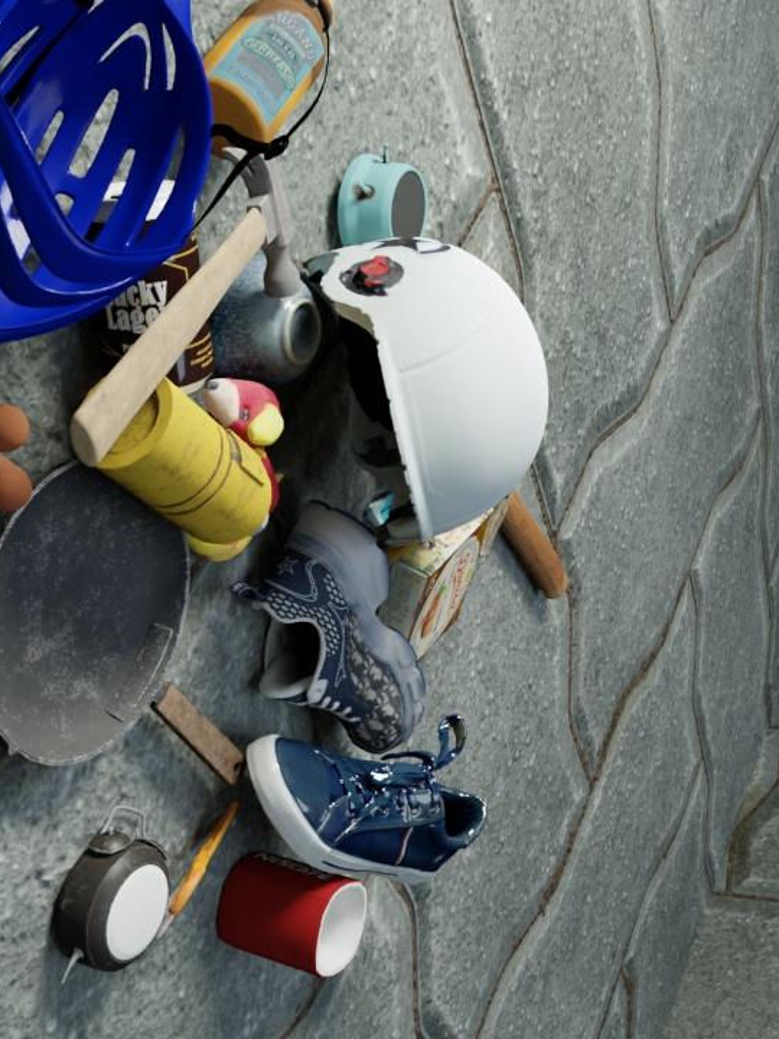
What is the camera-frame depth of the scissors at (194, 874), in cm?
103.9
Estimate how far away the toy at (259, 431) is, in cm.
98.0
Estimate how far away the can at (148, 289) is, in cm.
84.7
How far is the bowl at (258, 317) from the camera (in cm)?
99.8
